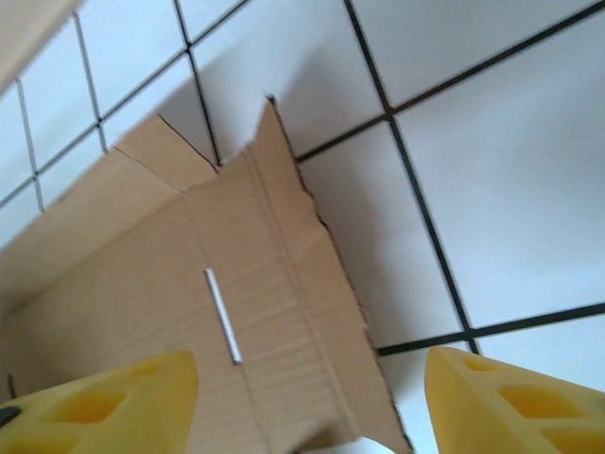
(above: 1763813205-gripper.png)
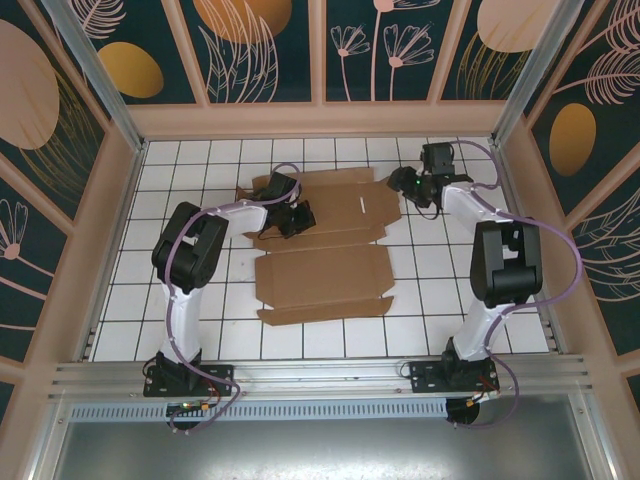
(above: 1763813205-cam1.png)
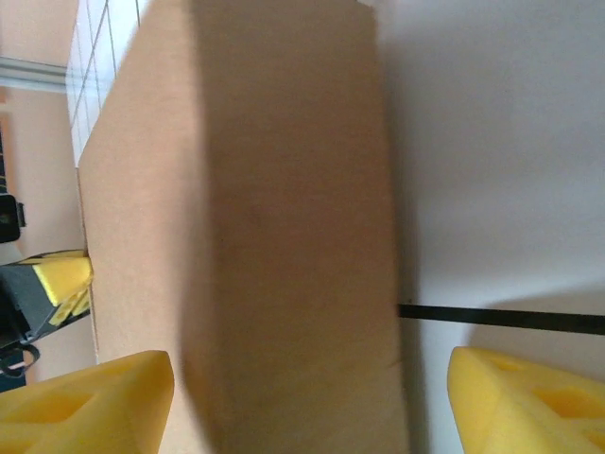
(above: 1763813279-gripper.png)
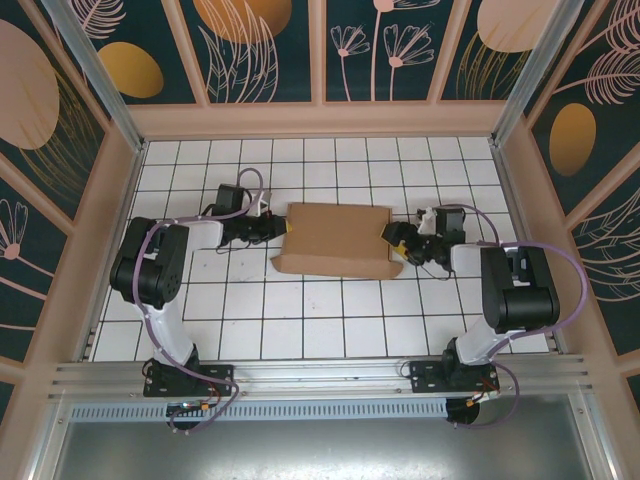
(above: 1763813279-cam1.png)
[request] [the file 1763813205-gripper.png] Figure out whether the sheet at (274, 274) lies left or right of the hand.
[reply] left
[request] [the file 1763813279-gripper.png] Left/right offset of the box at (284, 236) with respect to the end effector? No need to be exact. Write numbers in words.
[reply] left by six millimetres
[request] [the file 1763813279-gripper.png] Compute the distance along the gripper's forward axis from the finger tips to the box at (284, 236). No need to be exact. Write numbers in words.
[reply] eight millimetres
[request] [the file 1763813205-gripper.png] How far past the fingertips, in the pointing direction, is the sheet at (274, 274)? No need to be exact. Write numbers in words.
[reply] ninety-nine millimetres
